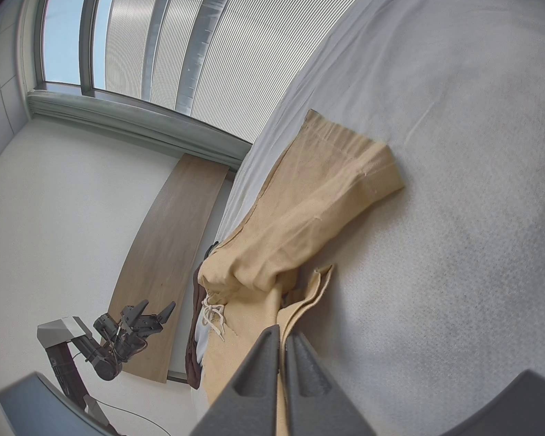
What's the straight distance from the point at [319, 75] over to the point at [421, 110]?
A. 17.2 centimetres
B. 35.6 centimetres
B.
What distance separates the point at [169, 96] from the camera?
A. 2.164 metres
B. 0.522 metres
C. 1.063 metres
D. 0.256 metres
C.
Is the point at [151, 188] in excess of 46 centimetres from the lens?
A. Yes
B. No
A.
